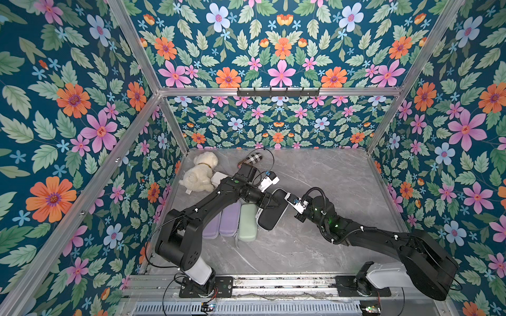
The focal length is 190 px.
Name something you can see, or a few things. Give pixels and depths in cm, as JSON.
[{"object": "mint green zippered case", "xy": [247, 231], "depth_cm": 86.5}, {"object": "white plush dog toy", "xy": [199, 177], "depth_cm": 98.9}, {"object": "black hook rail", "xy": [254, 94], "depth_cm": 94.1}, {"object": "aluminium front rail", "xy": [139, 287], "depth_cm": 76.7}]
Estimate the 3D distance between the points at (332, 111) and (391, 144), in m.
0.38
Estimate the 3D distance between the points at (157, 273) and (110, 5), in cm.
102.2
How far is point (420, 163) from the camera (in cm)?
87.5
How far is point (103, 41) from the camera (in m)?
0.66
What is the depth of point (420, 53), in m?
0.82
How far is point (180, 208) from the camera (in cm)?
98.2
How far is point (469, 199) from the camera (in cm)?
66.2
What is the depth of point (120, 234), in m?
0.75
